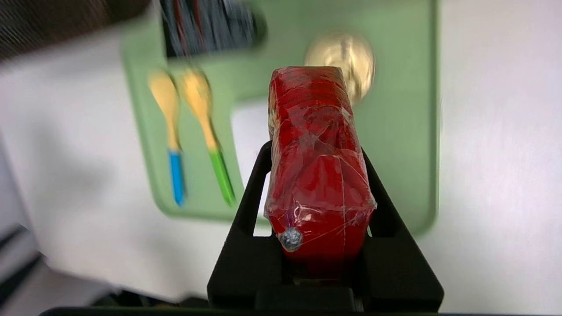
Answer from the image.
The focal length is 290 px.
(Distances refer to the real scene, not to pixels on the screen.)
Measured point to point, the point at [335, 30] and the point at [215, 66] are 0.15 m apart.
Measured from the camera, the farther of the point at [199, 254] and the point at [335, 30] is the point at [199, 254].
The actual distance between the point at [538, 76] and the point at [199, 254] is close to 0.44 m.
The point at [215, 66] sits 0.35 m from the camera.
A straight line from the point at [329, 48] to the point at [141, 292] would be 0.50 m long.
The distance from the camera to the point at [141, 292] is 0.50 m.
